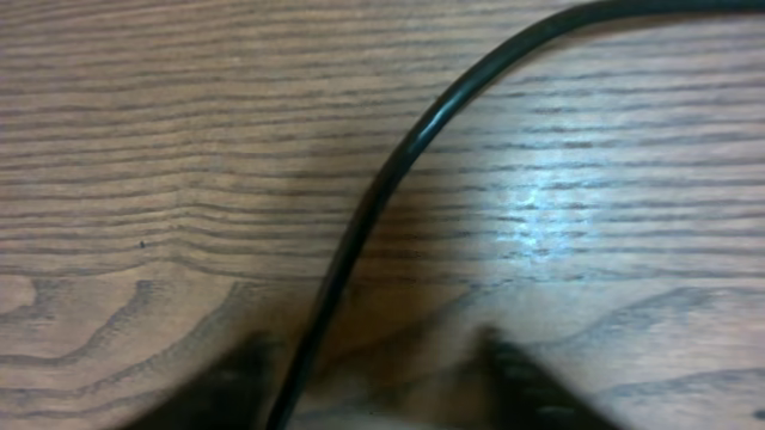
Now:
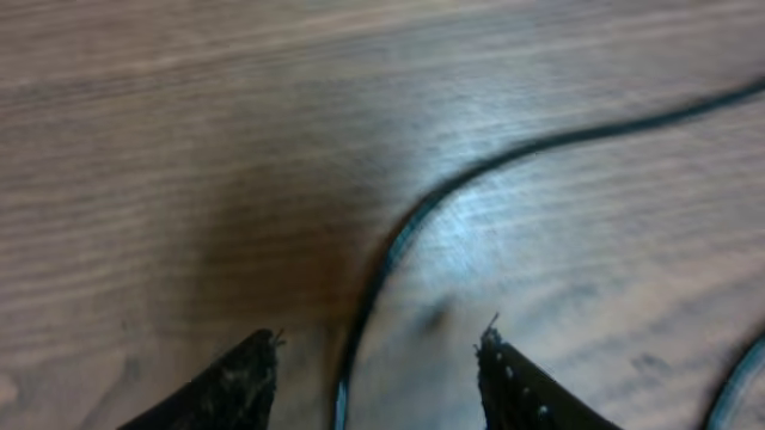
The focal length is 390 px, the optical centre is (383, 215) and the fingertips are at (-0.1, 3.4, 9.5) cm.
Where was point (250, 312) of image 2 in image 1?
[271, 254]
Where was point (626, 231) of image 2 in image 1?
out of view
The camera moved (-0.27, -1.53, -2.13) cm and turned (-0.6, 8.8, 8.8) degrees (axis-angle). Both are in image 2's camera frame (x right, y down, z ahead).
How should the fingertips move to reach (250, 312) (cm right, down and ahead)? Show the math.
Same point in image 1: (271, 254)
Lens distortion: small
Corrected for the turn = (271, 254) rotated by (0.6, -8.8, -8.8) degrees = (211, 274)
Parallax in x = 211 − 250 = -39 px
Pixels from centre = 211 − 383 = -172 px
Depth = (focal length × move right − pixels from centre × move ahead) / parallax = (390 × (-0.27) − (-172) × (-2.13)) / (-39) = (-105.3 − 366.36) / (-39) = -471.66 / (-39) = 12.1 cm
Right of the camera = (x − centre x) × depth / focal length = (250 − 383) × 12.1 / 390 = -4.1 cm
Down from the camera = (y − centre y) × depth / focal length = (312 − 215) × 12.1 / 390 = 3.0 cm
From the fingertips = (right, down, depth) − fingertips = (-4.1, 3.0, 12.1) − (-0.1, 3.4, 9.5) = (-4.0, -0.4, 2.6) cm
Between the fingers? no
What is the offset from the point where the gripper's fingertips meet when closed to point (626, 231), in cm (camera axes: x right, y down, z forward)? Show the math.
Same point in image 1: out of view, so can't triangulate
Depth by eye ≈ 12.4 cm
Right of the camera = (x − centre x) × depth / focal length = (626 − 383) × 12.4 / 390 = 7.7 cm
Down from the camera = (y − centre y) × depth / focal length = (231 − 215) × 12.4 / 390 = 0.5 cm
From the fingertips = (right, down, depth) − fingertips = (7.7, 0.5, 12.4) − (-0.1, 3.4, 9.5) = (7.8, -2.9, 2.9) cm
Between the fingers? no
